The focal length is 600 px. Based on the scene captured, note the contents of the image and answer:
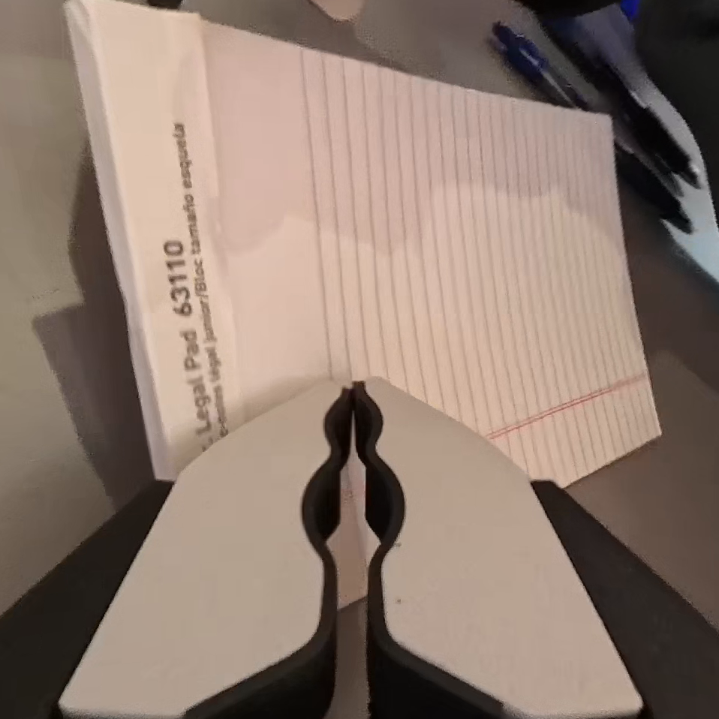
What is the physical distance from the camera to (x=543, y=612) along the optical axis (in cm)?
7.1

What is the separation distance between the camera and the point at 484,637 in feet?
0.221

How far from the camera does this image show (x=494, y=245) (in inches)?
8.00

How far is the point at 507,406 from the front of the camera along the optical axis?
197mm

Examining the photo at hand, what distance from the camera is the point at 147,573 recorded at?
0.076m

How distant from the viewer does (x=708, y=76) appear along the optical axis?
25.5 centimetres

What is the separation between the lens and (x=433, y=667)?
63 millimetres

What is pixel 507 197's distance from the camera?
0.688 ft
